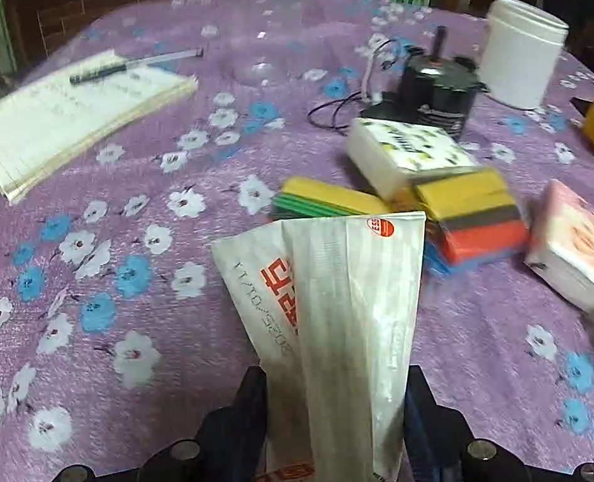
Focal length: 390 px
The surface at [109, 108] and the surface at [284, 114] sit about 150 mm from each other.
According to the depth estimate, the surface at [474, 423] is 135 mm from the camera.
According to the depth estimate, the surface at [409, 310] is 108 mm from the camera.
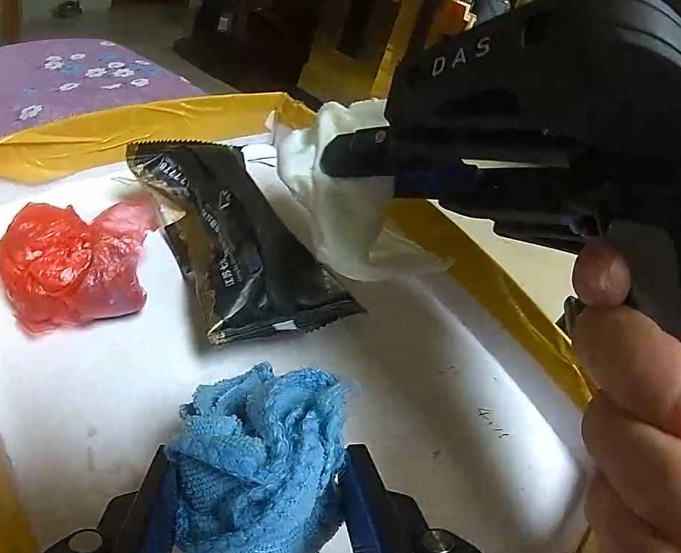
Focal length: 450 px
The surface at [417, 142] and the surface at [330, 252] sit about 61 mm from each other.
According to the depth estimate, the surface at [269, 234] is 197 mm from the camera.
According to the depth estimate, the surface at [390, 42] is 1763 mm from the camera.
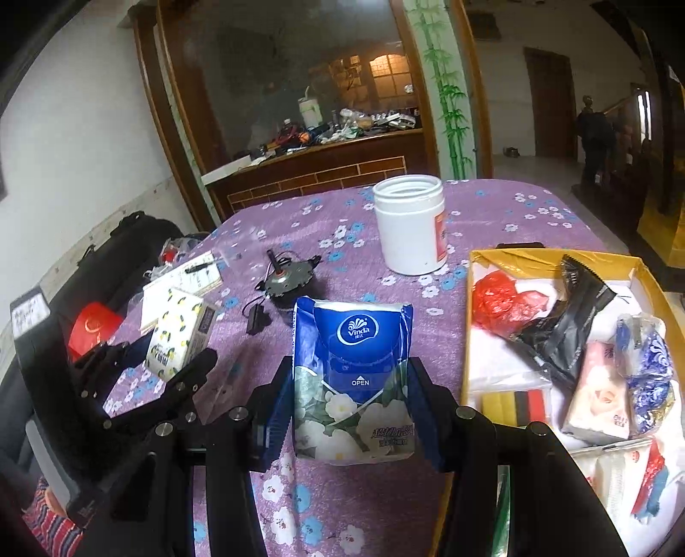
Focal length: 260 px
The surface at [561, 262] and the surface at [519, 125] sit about 4550 mm from each other.
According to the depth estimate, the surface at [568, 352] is 143 mm from the camera.
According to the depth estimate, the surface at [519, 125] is 2893 mm from the camera.
